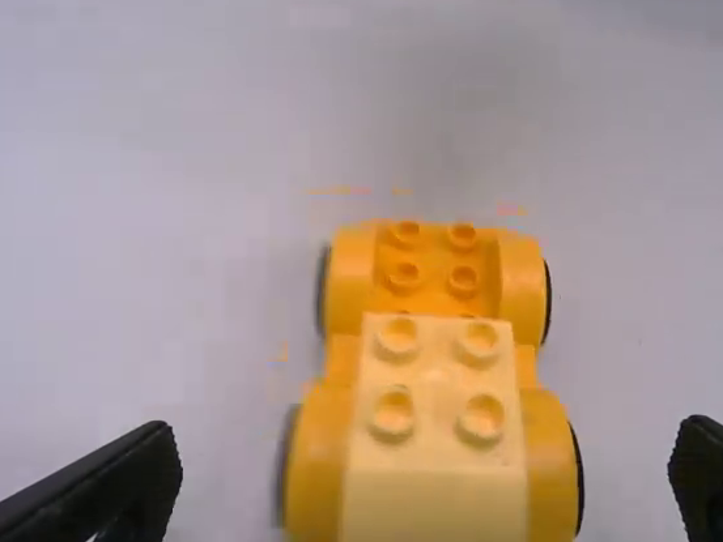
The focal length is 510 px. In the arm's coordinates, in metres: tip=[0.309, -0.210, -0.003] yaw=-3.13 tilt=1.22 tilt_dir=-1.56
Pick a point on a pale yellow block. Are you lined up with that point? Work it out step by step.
Pale yellow block: at (437, 504)
Where the gripper would land if lowered straight down: (426, 447)
Offset right in the image: about 0.002 m
Offset up in the image: about -0.010 m
Image right, in the arm's axes = (cos(yaw), sin(yaw)) = (cos(-3.13), sin(-3.13)) = (-1.000, -0.012)
Image up, in the arm's axes = (-sin(yaw), cos(yaw)) = (0.012, -1.000)
Move = offset right * image right + offset up * image up = 0.002 * (-1.000, -0.012) + (-0.010) * (0.012, -1.000) = (-0.002, 0.010) m
Goal = tip + move = (0.309, -0.210) + (-0.002, 0.010) = (0.307, -0.200) m
Distance to move = sqrt((-0.002)^2 + 0.010^2) = 0.010 m
Lined up (within 0.02 m)? 0.010 < 0.02, so yes
